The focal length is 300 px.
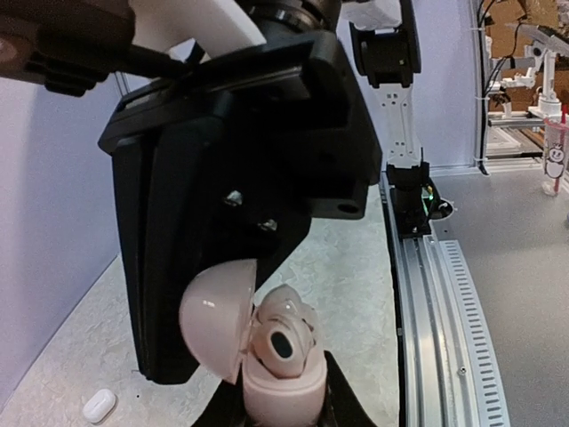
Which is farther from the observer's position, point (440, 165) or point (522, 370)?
point (440, 165)

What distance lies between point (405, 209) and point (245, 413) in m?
0.609

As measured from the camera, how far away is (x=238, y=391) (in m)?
0.068

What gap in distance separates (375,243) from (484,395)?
0.357 metres

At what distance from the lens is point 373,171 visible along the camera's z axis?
0.100 m

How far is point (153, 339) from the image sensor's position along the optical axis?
0.073 metres

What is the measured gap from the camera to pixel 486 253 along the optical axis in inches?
18.43

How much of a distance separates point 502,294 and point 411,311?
0.531 feet

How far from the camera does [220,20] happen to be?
7.0cm

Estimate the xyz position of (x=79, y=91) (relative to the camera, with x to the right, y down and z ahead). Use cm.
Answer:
(-5.3, -3.1, 6.3)

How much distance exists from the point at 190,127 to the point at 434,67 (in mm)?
783

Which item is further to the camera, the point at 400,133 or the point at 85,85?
the point at 400,133

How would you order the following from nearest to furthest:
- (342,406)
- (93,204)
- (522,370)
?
(342,406) < (522,370) < (93,204)

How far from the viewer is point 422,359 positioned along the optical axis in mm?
343

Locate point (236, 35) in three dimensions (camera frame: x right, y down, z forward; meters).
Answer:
(-0.013, -0.048, 0.074)

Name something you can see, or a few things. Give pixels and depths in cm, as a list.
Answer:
- open pink charging case (268, 387): 5.7 cm

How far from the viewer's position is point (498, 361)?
11.74 inches

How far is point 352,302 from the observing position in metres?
0.468
